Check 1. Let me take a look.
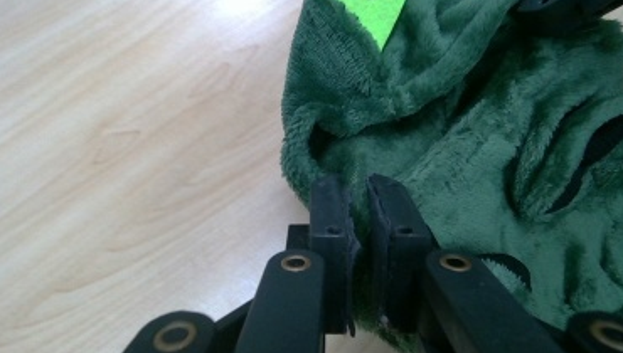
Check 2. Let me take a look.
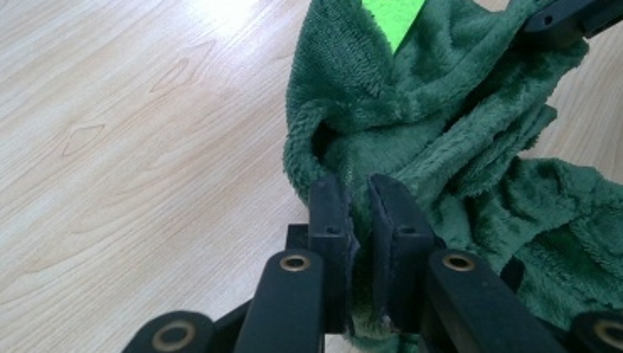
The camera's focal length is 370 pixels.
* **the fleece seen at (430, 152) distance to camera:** 113 mm
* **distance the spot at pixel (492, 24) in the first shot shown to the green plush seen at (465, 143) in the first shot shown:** 37 mm
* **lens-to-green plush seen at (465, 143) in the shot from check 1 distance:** 123 mm
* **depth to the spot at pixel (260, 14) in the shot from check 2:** 285 mm
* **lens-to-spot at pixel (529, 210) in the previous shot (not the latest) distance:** 133 mm
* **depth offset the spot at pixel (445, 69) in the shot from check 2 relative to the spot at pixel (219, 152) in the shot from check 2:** -108 mm
